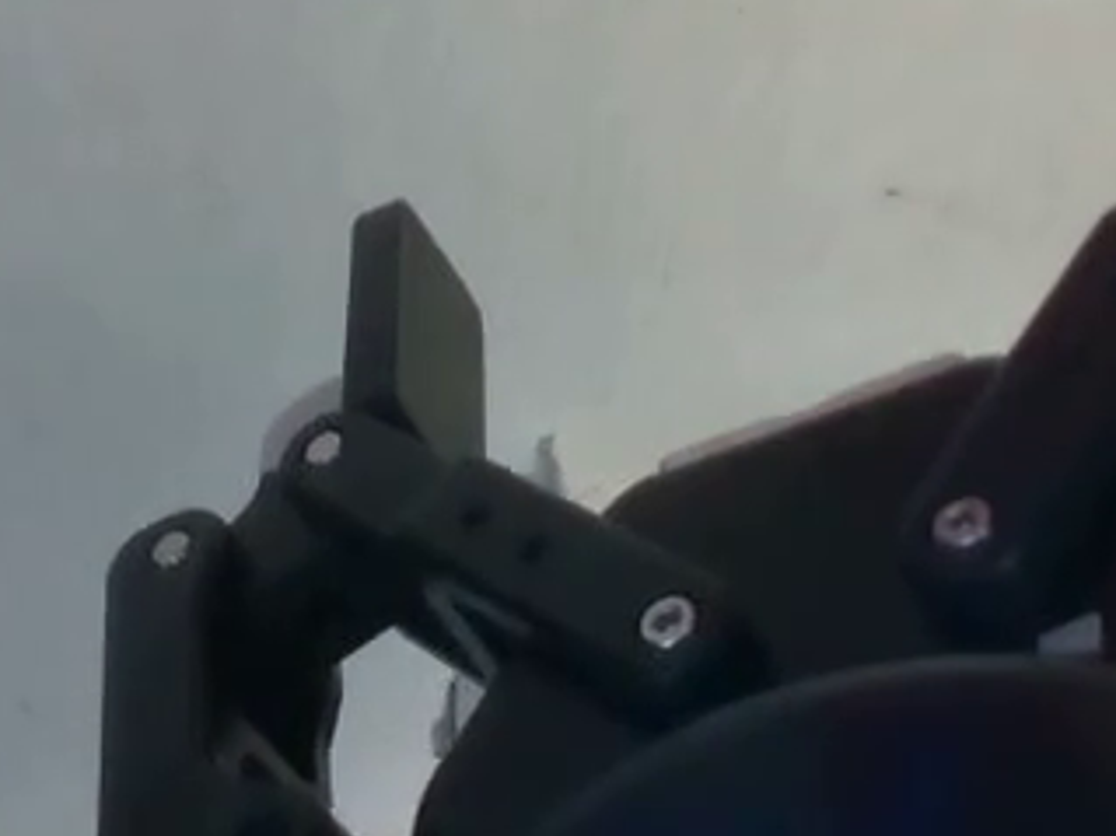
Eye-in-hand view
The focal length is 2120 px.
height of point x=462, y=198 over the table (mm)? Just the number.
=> 0
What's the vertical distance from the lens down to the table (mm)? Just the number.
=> 399
